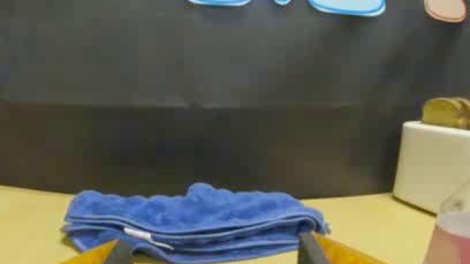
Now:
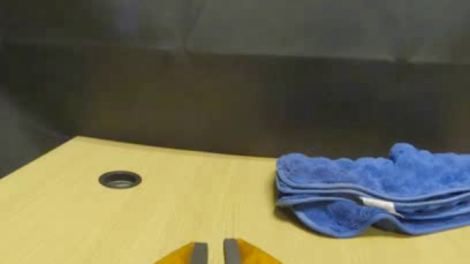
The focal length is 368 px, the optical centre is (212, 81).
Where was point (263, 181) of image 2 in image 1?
[64, 213]
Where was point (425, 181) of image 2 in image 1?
[207, 217]
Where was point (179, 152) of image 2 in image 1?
[7, 188]
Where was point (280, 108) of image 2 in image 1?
[85, 150]
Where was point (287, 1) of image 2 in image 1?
[87, 54]
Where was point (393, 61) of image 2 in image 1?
[187, 106]
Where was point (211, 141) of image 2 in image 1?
[32, 179]
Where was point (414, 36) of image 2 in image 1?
[208, 81]
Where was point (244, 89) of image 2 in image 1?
[53, 133]
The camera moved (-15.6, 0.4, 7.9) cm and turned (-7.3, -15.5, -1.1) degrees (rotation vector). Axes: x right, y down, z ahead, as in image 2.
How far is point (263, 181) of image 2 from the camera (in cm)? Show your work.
Same point in image 1: (64, 213)
Lens distortion: too large to triangulate
Depth by eye ≈ 49.5 cm
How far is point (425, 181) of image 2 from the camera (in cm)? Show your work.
Same point in image 1: (207, 217)
Lens distortion: too large to triangulate
Depth by eye ≈ 40.3 cm
